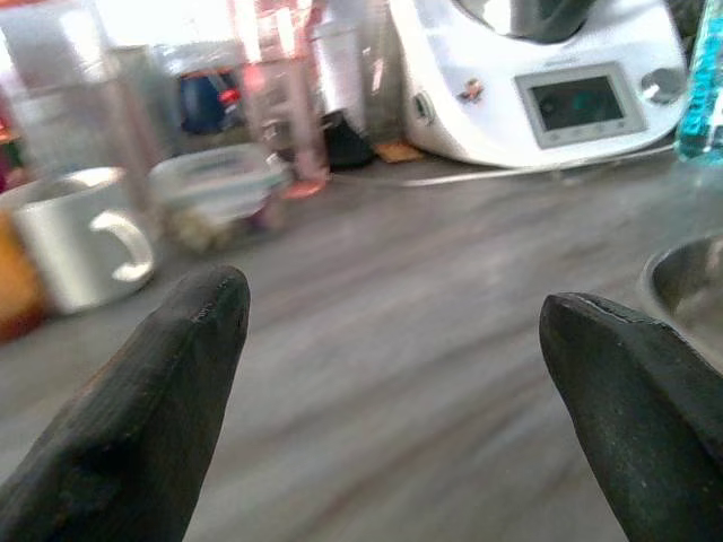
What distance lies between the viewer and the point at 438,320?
252mm

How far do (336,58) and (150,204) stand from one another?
1.086 ft

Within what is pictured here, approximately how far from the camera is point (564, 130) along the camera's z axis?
44.6 centimetres

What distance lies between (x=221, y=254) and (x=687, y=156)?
434 mm

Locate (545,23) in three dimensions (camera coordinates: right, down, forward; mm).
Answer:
(186, -252, 469)

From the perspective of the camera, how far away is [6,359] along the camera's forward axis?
271 mm

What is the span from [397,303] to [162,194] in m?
0.204

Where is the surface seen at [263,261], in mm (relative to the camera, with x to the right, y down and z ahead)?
(-76, -5, 342)

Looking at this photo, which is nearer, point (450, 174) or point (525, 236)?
point (525, 236)

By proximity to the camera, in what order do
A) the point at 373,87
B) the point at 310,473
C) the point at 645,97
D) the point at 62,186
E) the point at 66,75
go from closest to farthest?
the point at 310,473 < the point at 62,186 < the point at 66,75 < the point at 645,97 < the point at 373,87

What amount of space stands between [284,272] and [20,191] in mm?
172

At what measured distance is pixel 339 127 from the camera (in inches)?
21.68

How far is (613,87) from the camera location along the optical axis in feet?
1.506

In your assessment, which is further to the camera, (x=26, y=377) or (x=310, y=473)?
(x=26, y=377)

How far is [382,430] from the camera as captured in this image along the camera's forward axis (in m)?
0.190

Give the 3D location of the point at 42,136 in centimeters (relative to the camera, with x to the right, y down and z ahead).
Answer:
(-26.8, -10.9, 37.7)

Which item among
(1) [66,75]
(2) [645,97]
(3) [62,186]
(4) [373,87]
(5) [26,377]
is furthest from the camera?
(4) [373,87]

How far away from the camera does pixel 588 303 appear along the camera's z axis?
0.090 meters

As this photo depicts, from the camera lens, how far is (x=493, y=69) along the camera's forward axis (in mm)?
452

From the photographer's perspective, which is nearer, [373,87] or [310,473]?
[310,473]

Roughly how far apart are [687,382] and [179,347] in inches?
2.90

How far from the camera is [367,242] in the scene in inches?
13.81

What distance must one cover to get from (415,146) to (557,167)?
179 millimetres
